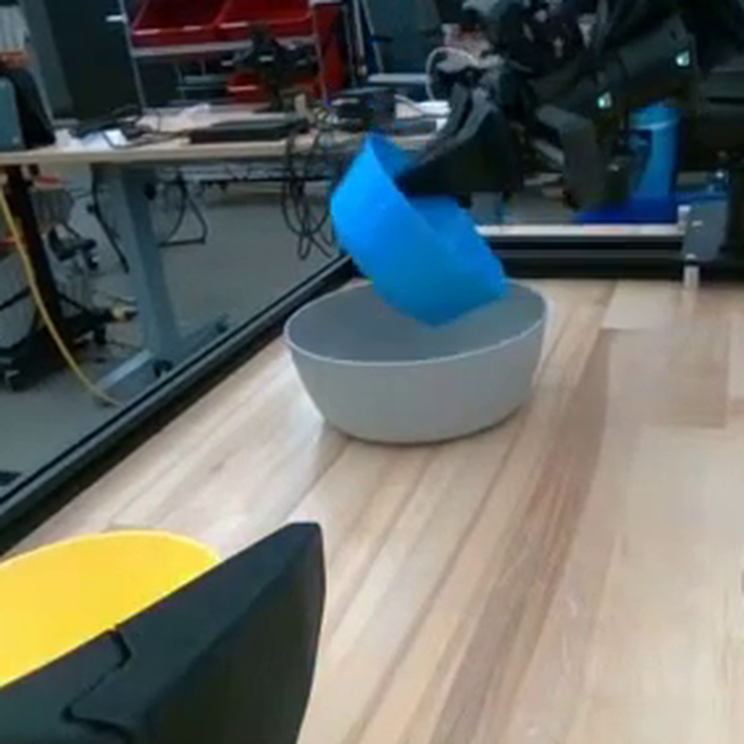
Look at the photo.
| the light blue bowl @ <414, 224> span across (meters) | 0.106 |
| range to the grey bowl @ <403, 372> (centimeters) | 45.7 |
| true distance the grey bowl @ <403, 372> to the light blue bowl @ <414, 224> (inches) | 3.1 |
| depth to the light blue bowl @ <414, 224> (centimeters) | 45.1 |
